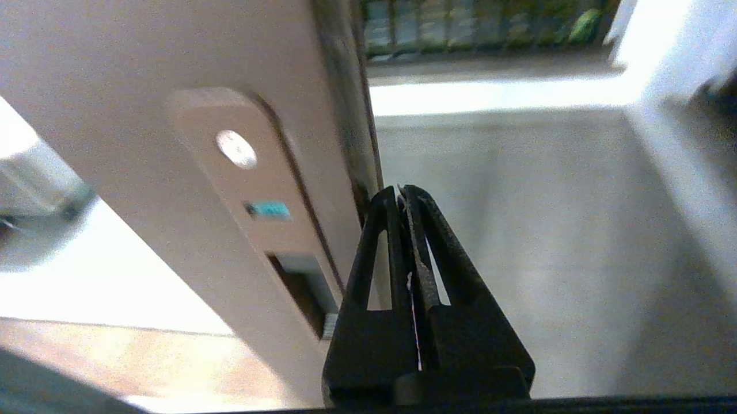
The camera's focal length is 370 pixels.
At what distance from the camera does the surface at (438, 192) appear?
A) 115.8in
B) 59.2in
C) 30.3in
B)
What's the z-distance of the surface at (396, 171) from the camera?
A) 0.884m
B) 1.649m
B)
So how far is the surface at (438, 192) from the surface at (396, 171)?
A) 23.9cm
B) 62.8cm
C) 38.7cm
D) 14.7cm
A)
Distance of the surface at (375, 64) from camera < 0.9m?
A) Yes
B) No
B)
